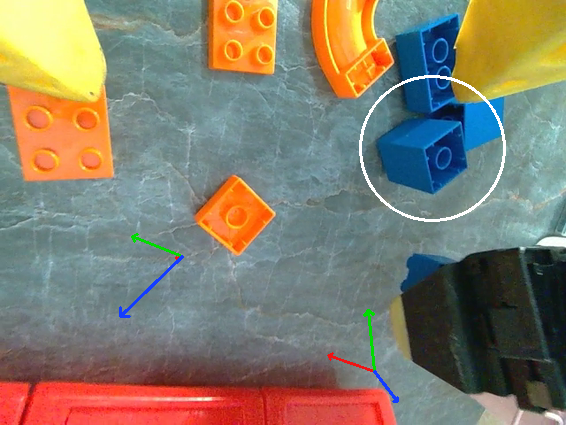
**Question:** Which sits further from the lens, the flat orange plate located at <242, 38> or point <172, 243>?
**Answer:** It's point <172, 243>.

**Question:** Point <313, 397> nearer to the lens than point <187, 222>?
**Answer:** No.

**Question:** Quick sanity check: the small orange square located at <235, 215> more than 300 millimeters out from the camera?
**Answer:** No.

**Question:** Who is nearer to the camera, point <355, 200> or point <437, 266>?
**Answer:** I'd say point <437, 266>.

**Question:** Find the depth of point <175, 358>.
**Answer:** It's roughly 211 millimeters from the lens.

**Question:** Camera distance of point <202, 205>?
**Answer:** 189 millimeters.

